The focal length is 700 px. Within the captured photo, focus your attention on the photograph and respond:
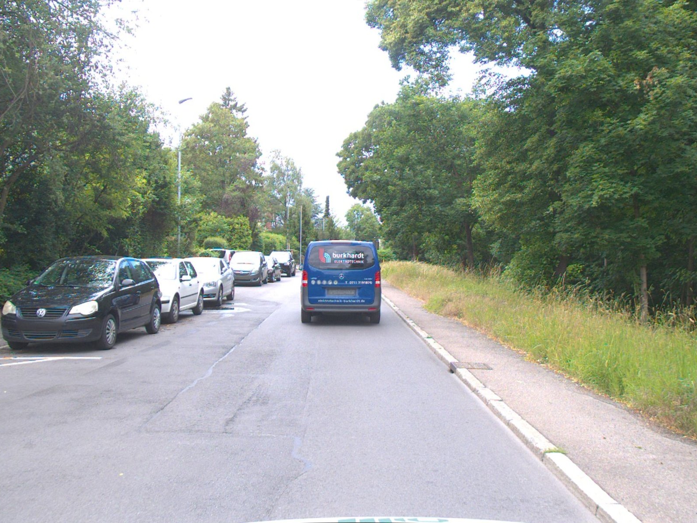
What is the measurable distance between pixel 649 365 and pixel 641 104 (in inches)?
410

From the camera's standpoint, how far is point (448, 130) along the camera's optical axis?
128 feet

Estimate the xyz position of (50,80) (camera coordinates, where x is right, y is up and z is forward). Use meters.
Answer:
(-5.70, 3.30, 13.48)

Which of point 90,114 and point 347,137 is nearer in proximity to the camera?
point 90,114

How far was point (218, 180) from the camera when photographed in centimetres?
6477

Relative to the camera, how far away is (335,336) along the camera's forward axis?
13439mm

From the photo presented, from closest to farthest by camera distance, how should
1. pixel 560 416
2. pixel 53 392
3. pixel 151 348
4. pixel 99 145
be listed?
pixel 560 416 → pixel 53 392 → pixel 151 348 → pixel 99 145

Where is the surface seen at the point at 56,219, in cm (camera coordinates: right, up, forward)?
(-732, 101, 1773)

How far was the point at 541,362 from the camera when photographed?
1019 cm

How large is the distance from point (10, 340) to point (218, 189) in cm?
5450

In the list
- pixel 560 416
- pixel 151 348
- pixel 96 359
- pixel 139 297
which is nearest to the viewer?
pixel 560 416

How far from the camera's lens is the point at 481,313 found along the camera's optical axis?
15630 mm

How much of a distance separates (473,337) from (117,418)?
789 centimetres

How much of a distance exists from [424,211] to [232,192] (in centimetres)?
3194

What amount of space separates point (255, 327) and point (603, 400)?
8.85m

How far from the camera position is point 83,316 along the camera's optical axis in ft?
35.7

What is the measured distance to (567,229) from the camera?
676 inches

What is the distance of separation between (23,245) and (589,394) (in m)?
14.8

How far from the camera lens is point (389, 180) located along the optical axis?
3529 cm

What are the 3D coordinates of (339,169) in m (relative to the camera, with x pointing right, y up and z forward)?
(-1.02, 9.63, 77.27)

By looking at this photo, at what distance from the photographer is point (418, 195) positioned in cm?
3433

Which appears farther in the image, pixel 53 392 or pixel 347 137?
pixel 347 137

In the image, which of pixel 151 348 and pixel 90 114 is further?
pixel 90 114
